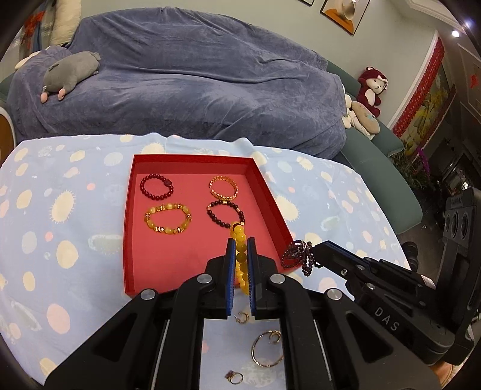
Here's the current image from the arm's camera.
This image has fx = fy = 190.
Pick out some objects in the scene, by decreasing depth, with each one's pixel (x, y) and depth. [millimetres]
- red teddy bear: [373, 82], 1421 mm
- sofa: [370, 159], 1041 mm
- gold bracelet: [167, 230], 264 mm
- red tray: [161, 262], 233 mm

